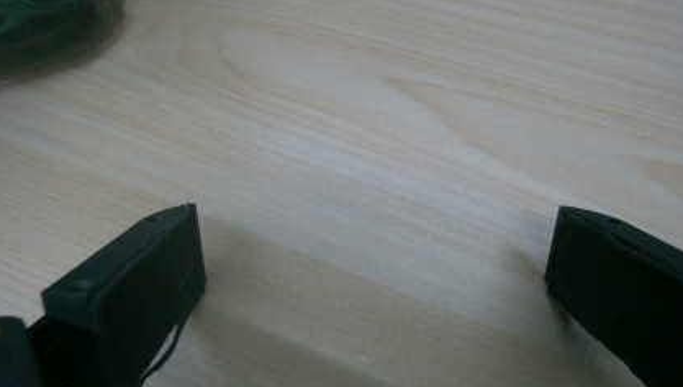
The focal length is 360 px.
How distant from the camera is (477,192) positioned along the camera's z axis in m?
0.109

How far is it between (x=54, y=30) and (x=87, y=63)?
0.046ft

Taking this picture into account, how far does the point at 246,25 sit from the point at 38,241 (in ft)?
0.341

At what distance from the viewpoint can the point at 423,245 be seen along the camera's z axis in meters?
0.102

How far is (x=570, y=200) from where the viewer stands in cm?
10.8

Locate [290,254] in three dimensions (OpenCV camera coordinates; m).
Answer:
(-0.014, 0.017, 0.102)

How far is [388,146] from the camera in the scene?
11.7 centimetres

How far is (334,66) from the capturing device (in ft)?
0.434

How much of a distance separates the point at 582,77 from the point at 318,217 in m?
0.109

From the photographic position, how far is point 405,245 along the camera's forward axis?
102 mm

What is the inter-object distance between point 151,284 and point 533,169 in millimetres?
109

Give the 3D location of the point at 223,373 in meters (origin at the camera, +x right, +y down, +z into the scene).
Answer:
(-0.029, 0.045, 0.089)

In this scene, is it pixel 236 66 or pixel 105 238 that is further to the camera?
pixel 236 66

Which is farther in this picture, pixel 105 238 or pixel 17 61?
pixel 17 61

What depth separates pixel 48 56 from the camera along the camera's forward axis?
0.131 meters

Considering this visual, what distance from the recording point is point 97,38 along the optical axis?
13.7cm

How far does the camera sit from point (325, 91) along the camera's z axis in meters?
0.127

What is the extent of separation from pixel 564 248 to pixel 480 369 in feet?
0.119

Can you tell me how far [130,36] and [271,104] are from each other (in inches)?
2.71

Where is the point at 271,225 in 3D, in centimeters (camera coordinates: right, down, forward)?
(-2.1, 0.9, 10.6)

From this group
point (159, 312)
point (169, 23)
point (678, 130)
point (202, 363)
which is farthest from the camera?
point (169, 23)

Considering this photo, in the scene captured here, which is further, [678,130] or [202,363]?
[678,130]

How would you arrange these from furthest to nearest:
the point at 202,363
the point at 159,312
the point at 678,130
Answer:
1. the point at 678,130
2. the point at 202,363
3. the point at 159,312
